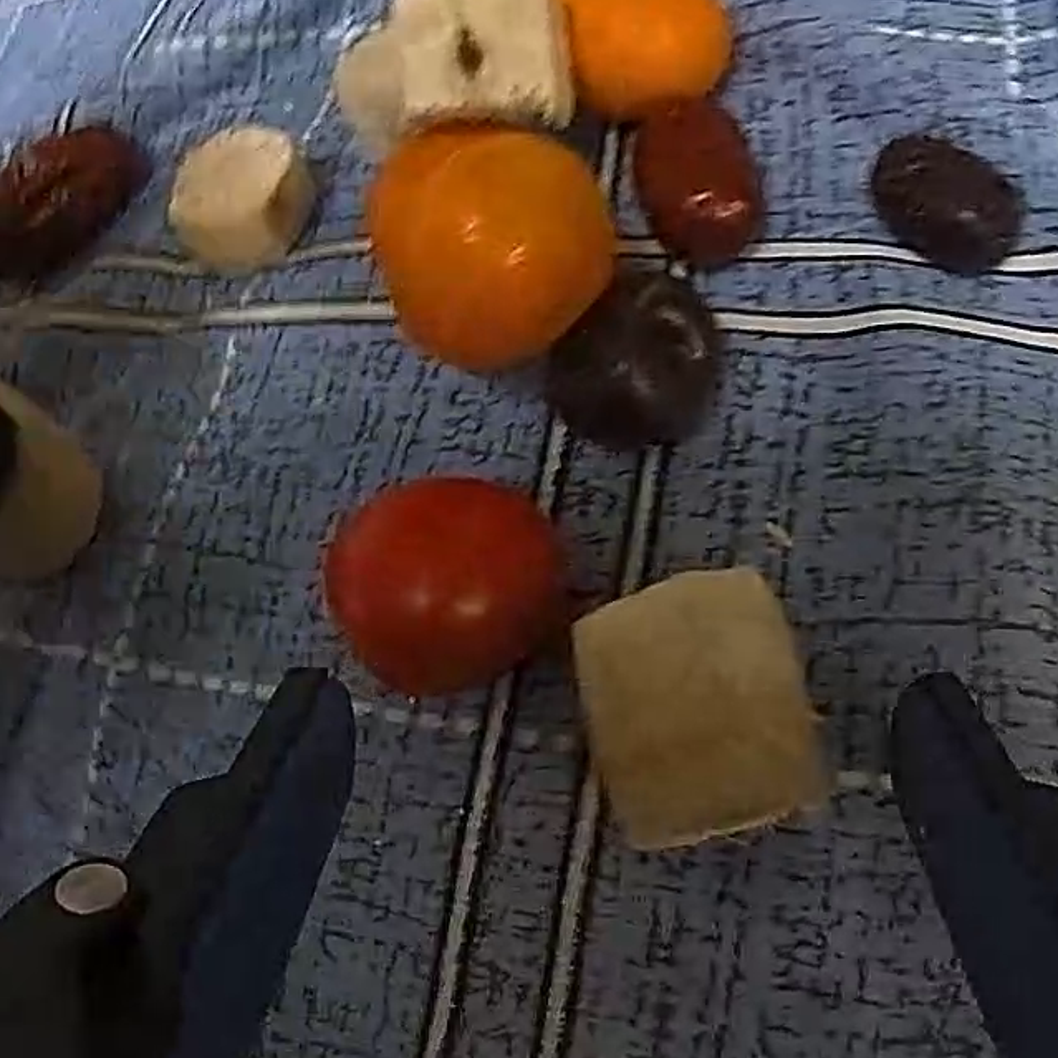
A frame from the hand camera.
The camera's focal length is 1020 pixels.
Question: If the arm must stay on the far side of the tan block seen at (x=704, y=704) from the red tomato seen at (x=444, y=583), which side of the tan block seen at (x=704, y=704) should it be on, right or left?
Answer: right

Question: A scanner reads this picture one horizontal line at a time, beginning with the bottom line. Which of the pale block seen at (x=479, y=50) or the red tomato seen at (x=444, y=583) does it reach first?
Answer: the red tomato

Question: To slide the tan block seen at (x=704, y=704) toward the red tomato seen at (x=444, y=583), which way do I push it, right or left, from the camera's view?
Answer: left

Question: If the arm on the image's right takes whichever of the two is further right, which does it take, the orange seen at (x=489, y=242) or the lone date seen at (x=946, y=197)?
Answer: the lone date

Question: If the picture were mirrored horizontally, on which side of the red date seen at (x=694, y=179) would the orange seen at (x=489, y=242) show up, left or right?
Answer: right

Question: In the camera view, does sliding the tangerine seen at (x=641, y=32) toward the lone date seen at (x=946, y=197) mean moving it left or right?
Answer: right

